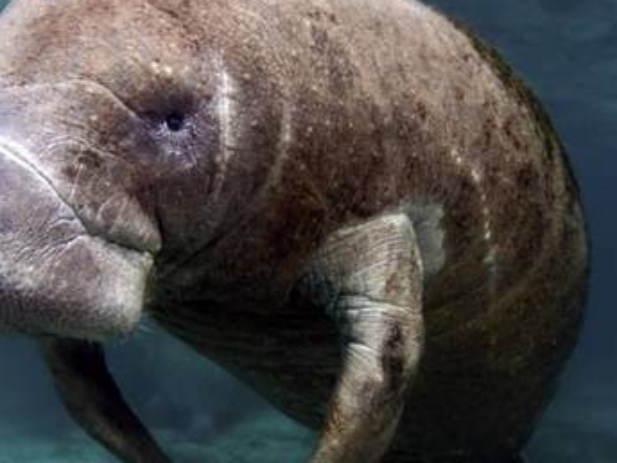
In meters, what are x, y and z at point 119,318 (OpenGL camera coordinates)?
(-0.36, -0.17, -2.02)

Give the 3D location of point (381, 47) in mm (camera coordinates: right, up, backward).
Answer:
(189, 480, -2834)

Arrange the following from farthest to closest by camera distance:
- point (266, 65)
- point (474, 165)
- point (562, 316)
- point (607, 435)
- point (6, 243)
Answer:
point (607, 435), point (562, 316), point (474, 165), point (266, 65), point (6, 243)

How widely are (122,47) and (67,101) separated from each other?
0.66ft

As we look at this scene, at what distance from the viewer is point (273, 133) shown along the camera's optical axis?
2443 mm

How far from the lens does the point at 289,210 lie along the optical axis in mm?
2532

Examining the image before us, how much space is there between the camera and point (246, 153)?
7.83 feet

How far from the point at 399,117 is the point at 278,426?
37.4 ft

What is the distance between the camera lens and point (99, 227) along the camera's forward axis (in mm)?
2020

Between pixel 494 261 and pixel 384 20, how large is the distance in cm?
80

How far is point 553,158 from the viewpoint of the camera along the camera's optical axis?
3520mm

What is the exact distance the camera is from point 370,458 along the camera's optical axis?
8.78ft

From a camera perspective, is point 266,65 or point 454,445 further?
point 454,445

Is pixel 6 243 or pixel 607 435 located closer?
pixel 6 243

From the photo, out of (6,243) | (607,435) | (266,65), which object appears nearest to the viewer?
(6,243)

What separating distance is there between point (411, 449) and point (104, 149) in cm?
249

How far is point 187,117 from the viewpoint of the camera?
227 cm

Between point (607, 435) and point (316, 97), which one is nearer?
point (316, 97)

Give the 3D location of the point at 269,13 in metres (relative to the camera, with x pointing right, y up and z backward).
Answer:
(-0.09, 0.51, -2.54)

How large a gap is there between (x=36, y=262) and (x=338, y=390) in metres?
0.99

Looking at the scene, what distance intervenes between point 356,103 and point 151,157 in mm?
669

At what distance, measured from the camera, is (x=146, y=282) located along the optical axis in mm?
2181

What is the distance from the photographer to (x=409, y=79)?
9.43ft
